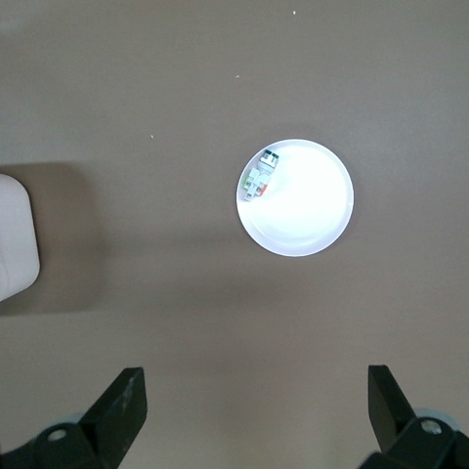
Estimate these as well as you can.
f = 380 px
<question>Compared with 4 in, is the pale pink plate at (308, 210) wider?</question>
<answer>yes</answer>
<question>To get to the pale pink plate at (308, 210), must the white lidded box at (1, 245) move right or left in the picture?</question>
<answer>right</answer>
